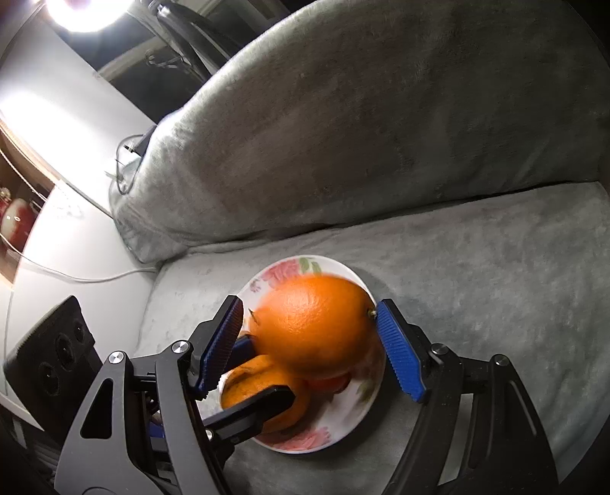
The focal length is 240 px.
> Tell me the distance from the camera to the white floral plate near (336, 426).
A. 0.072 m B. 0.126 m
B
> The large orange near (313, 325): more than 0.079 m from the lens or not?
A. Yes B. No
A
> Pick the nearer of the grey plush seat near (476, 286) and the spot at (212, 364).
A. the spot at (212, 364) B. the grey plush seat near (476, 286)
A
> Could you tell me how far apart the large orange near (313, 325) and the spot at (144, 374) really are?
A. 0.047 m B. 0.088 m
B
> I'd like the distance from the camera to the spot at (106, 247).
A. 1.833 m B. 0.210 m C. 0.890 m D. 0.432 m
D
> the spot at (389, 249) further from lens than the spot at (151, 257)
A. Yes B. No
B
